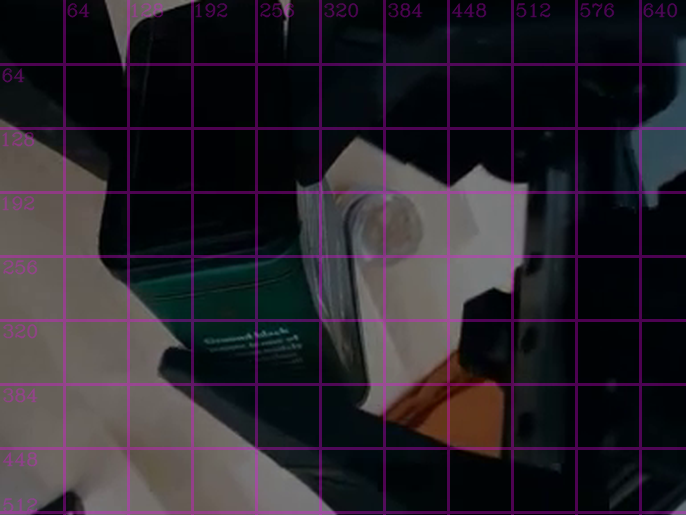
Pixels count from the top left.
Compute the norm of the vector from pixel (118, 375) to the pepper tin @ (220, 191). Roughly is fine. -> 0.25 m
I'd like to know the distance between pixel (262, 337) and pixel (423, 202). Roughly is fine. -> 0.28 m
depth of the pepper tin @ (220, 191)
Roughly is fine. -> 0.08 m
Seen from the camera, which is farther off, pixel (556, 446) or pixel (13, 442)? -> pixel (13, 442)
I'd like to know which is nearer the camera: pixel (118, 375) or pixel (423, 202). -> pixel (118, 375)
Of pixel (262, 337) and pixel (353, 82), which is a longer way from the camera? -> pixel (262, 337)
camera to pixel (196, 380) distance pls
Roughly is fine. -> 0.10 m
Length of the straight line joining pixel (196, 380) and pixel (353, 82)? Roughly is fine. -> 0.06 m
